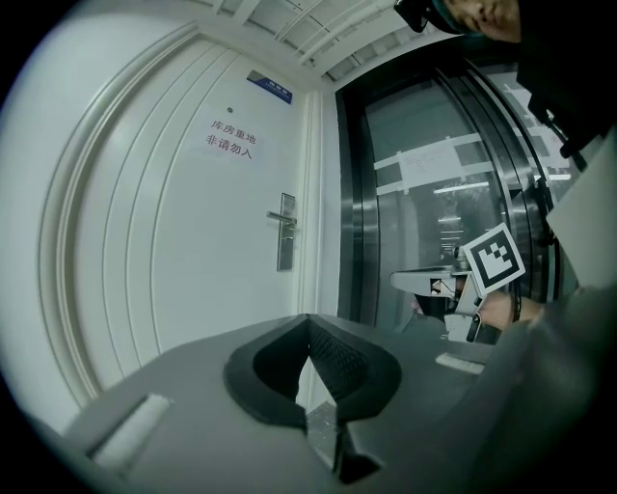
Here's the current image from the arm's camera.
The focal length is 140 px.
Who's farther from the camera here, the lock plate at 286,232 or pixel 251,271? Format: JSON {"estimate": "lock plate at 286,232"}
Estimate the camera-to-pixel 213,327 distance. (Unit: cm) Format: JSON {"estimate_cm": 39.3}
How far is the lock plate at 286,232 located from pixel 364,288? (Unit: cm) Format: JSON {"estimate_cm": 53.8}
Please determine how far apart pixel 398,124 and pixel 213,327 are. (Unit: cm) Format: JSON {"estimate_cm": 141.8}
